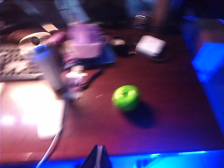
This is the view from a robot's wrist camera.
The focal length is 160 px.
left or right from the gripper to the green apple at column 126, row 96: right
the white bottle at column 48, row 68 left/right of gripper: left
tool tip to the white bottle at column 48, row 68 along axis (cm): 36.6
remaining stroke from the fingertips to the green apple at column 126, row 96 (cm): 33.1
